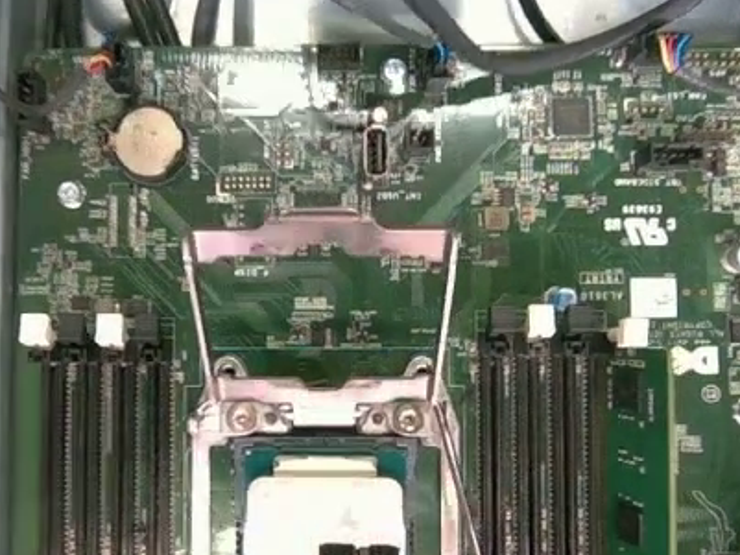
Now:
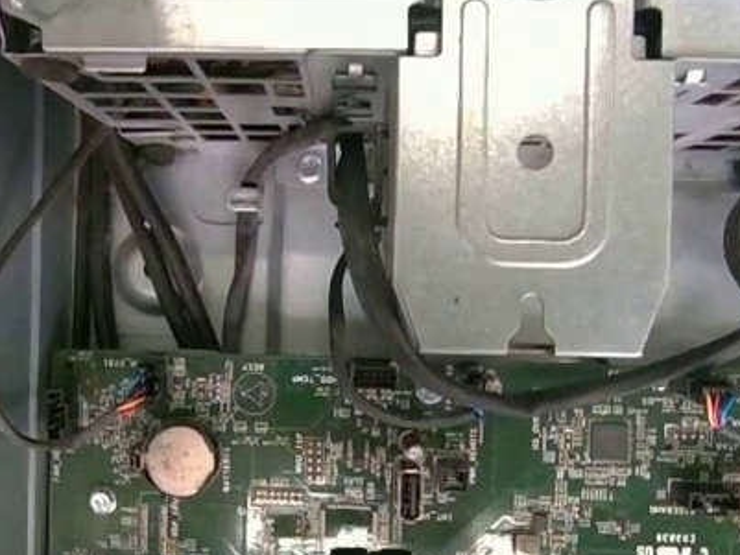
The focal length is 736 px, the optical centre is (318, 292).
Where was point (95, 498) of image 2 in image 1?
[63, 193]
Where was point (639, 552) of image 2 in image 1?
[607, 224]
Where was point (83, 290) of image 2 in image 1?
[54, 10]
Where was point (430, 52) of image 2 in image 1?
out of view
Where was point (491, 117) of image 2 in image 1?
out of view
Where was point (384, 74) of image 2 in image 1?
out of view
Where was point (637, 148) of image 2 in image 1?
out of view
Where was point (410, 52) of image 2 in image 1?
out of view
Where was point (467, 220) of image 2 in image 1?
out of view
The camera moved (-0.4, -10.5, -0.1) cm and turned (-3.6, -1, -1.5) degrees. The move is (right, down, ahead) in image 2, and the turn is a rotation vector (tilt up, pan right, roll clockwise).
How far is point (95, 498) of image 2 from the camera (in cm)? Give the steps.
Same point in image 1: (63, 193)
Lens distortion: small
Corrected for the turn = (63, 193) rotated by (3.6, 1, 1.5) degrees = (78, 140)
Disparity in y = 140 - 498 = -358 px
Pixels from centre = 140 - 292 = -152 px
Depth = (focal length * move down - pixels from centre * move ahead) / disparity = (736 * (-10.5) - (-152) * (-0.1)) / (-358) = (-7728 - 15.2) / (-358) = -7743.2 / (-358) = 21.6 cm
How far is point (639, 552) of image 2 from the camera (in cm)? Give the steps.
Same point in image 1: (607, 224)
Lens distortion: small
Corrected for the turn = (607, 224) rotated by (3.6, 1, 1.5) degrees = (627, 184)
Disparity in y = 184 - 552 = -368 px
Pixels from centre = 184 - 292 = -108 px
Depth = (focal length * move down - pixels from centre * move ahead) / disparity = (736 * (-10.5) - (-108) * (-0.1)) / (-368) = (-7728 - 10.8) / (-368) = -7738.8 / (-368) = 21.0 cm
